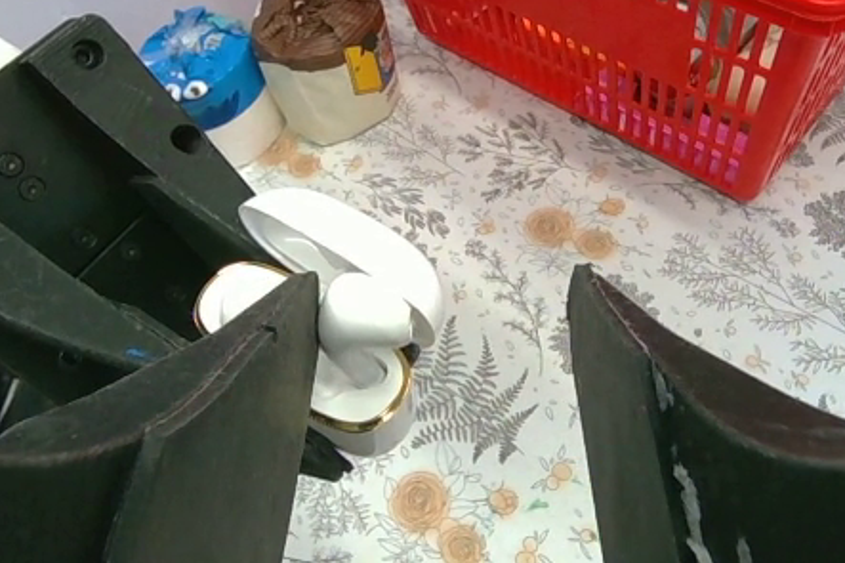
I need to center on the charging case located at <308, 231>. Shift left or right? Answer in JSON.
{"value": "left"}
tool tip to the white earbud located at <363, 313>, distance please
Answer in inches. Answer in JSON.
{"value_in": 0.7}
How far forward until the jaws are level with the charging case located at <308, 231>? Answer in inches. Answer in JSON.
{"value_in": 0.6}
